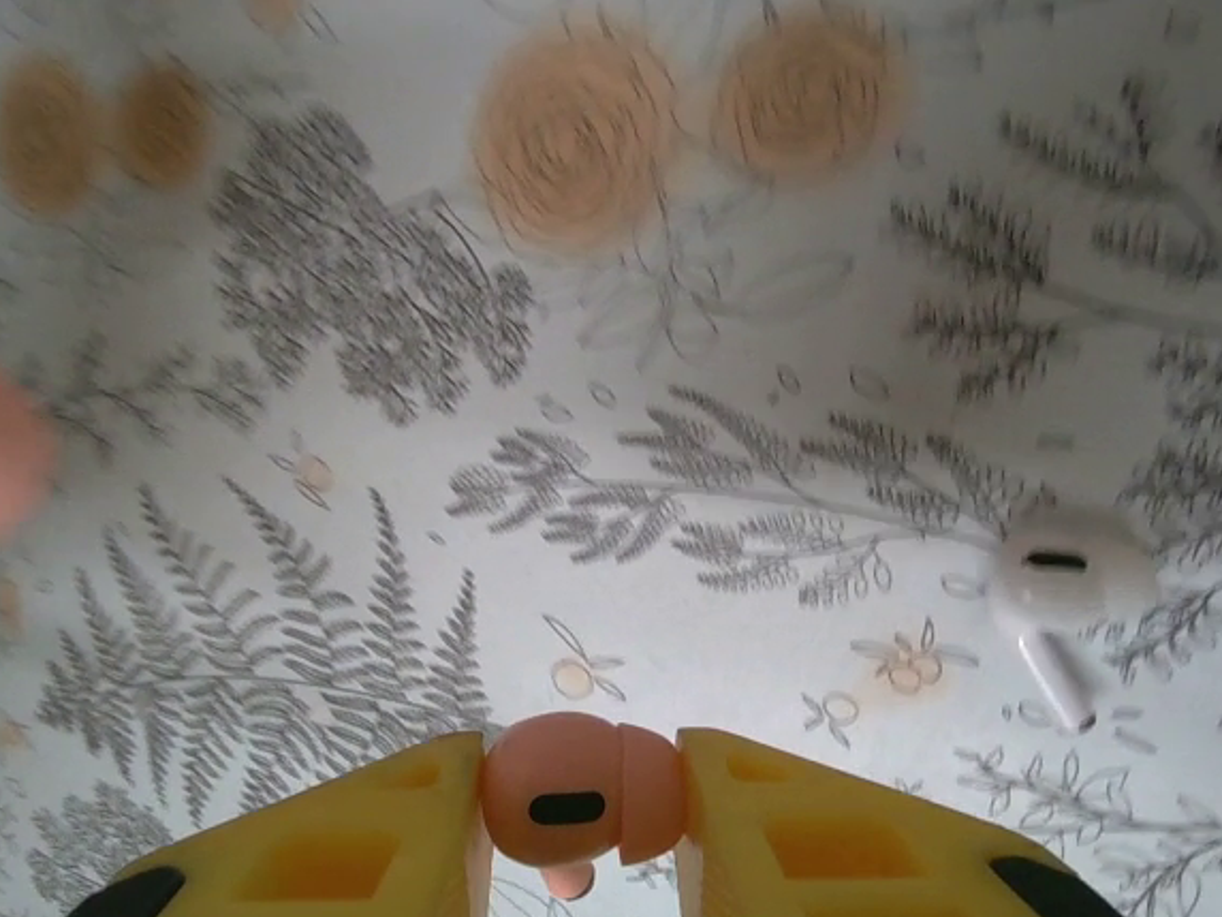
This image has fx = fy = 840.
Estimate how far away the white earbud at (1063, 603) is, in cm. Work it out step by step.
Physical size ≈ 2.6 cm
Edges: (1030, 670), (1107, 518)
Size in pixels = √((1107 - 1030)² + (670 - 518)²) = 170 px
Distance = focal length · physical size / size in pixels = 840 · 2.6 / 170 = 12.8 cm
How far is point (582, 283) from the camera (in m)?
0.157
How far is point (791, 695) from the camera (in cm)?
15.1
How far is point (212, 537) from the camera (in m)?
0.204
